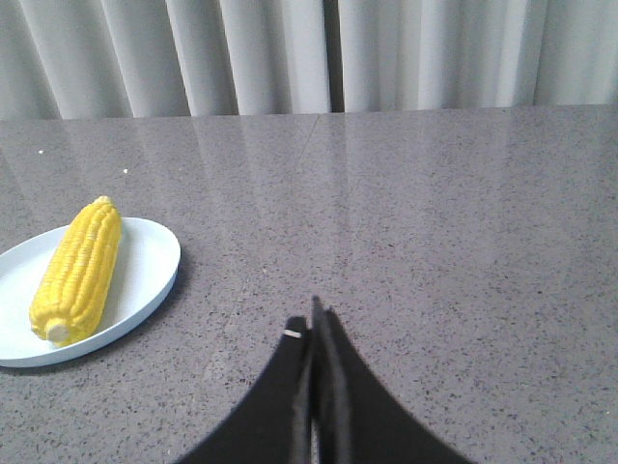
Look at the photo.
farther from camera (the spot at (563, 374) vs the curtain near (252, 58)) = the curtain near (252, 58)
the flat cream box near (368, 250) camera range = no flat cream box in view
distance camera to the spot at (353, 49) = 70.8 centimeters
